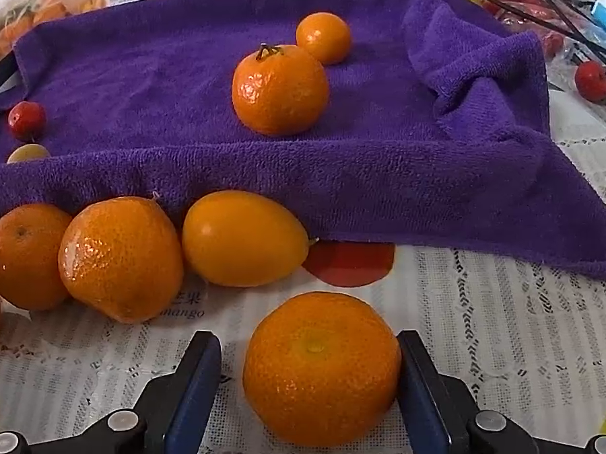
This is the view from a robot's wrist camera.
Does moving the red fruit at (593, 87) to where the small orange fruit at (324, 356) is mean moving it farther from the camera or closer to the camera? Closer
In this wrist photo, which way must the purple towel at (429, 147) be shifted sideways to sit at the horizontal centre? Left
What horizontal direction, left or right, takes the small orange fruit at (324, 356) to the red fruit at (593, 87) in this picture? Right
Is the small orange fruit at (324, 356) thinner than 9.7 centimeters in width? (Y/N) Y
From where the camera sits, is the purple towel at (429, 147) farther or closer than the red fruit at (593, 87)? Closer
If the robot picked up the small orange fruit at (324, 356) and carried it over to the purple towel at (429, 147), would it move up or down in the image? Up
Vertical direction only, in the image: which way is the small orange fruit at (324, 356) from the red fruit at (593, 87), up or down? Down
